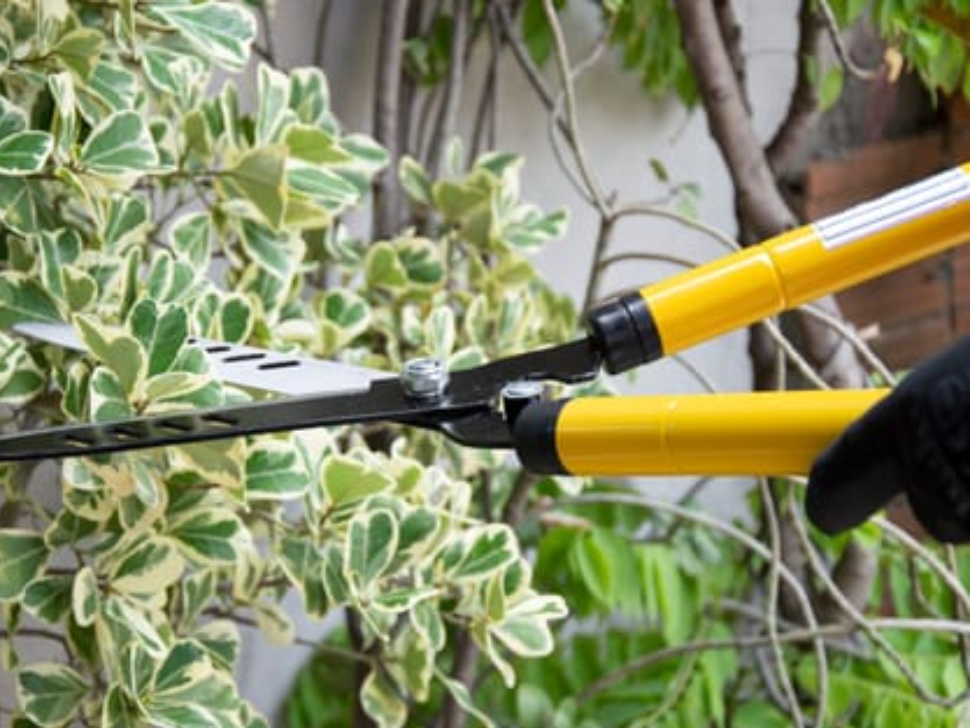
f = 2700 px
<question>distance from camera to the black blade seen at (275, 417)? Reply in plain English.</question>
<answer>Roughly 43.4 inches.</answer>
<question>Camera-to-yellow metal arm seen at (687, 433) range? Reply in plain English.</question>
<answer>The depth is 38.1 inches.</answer>
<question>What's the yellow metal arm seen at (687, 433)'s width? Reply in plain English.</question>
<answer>1.1 inches</answer>
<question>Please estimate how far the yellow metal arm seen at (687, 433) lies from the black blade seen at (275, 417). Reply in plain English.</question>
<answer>Roughly 7.9 inches in a straight line.</answer>
